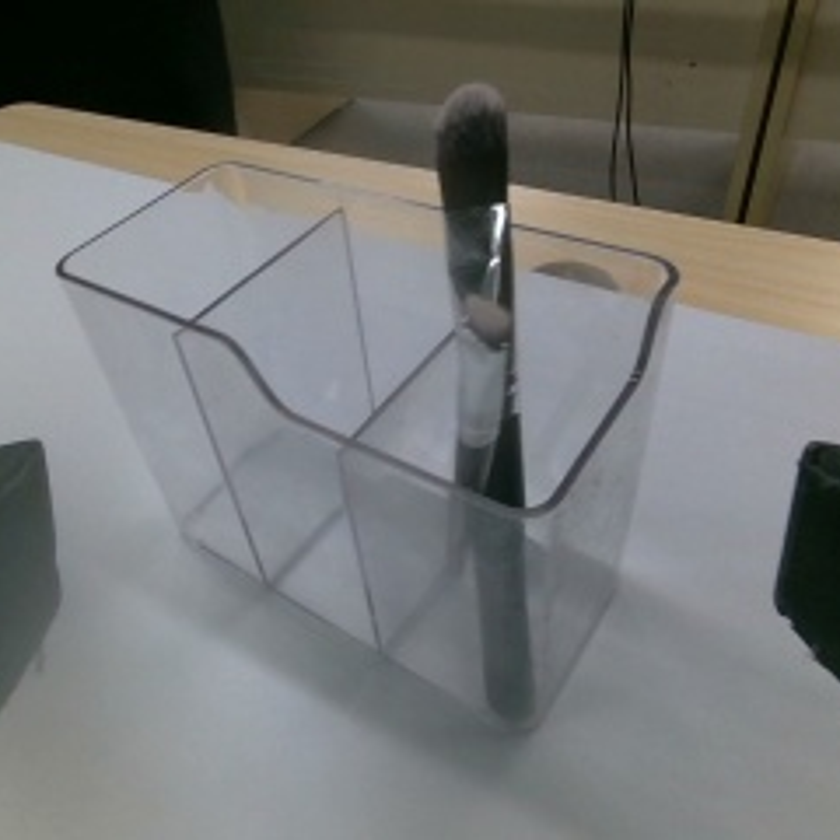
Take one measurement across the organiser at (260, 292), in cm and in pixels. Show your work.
True size ≈ 10.9 cm
Edge pixels: (299, 602), (387, 202)
Size in the image = √((387 − 299)² + (602 − 202)²) = 410 px
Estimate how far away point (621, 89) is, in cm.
125.0
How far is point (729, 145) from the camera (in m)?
1.298
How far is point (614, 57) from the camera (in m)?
1.253
